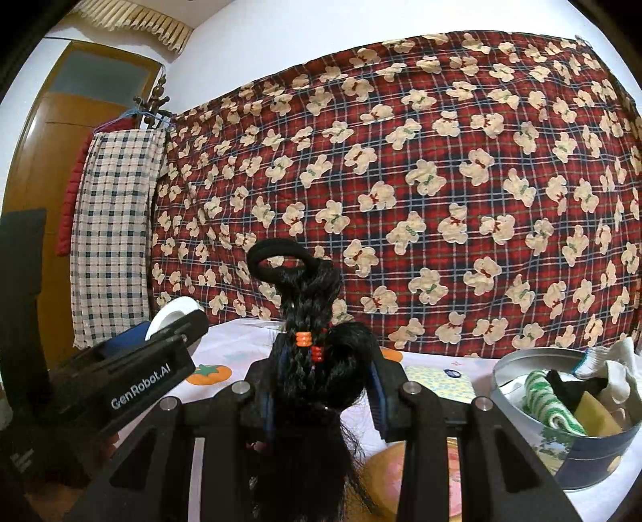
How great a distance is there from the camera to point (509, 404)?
0.166 meters

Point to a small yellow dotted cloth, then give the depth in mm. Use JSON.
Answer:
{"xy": [439, 382], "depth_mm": 255}

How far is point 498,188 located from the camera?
362 mm

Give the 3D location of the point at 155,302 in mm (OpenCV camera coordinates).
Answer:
(-683, 103, 827)

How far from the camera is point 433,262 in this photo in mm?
434

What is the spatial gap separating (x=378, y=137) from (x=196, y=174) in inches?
24.21

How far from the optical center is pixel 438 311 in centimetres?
44.2

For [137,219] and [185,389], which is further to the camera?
[137,219]

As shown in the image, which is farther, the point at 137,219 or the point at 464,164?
the point at 137,219

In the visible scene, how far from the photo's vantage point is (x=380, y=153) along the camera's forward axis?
17.64 inches

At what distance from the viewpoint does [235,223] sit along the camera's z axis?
0.635m

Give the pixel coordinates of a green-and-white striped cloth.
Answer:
(550, 402)

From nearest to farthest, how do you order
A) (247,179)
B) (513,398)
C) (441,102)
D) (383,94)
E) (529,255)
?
(513,398) → (529,255) → (441,102) → (383,94) → (247,179)

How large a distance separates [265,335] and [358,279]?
26.8cm

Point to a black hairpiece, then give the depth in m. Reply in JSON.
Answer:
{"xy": [317, 361], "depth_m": 0.098}

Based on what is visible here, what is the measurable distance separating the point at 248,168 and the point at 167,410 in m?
0.663

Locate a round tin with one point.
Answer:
(594, 454)

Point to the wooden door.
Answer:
[52, 133]

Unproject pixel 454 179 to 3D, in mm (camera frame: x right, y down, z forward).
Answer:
(248, -185, 394)

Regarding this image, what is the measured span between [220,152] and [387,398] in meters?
0.812

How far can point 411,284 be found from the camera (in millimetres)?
459

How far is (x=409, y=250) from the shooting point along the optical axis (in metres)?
0.450
